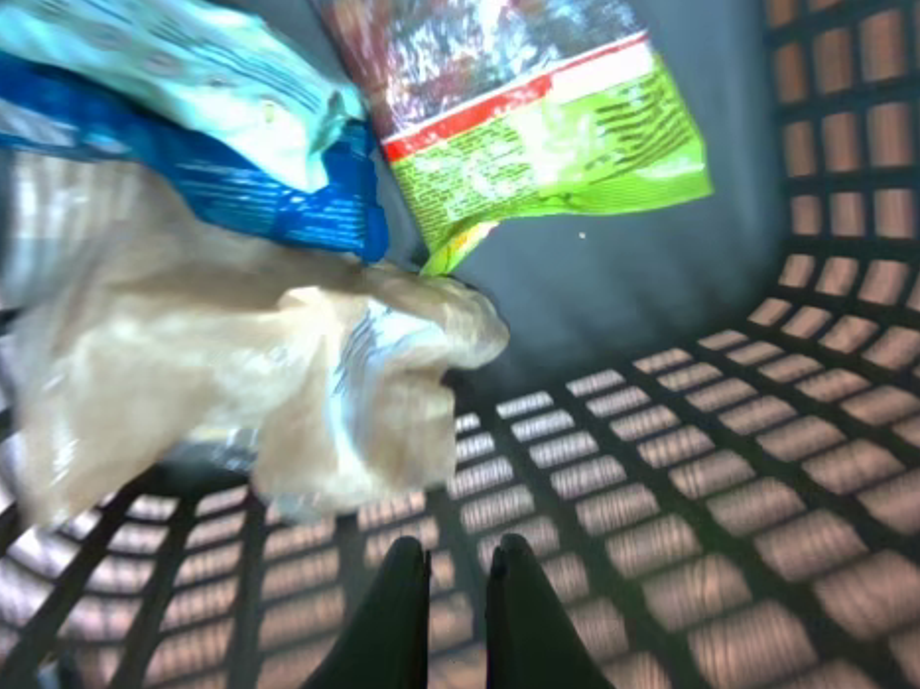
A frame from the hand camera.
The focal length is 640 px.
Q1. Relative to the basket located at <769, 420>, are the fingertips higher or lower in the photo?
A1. lower

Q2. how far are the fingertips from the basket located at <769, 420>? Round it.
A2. about 19 centimetres

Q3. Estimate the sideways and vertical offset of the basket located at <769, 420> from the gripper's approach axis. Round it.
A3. 12 centimetres right, then 6 centimetres down

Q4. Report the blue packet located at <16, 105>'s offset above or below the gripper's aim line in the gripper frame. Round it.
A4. 5 centimetres up

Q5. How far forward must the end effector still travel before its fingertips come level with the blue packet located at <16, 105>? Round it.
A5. about 17 centimetres

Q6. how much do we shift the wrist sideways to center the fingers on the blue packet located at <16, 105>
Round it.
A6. 16 centimetres left

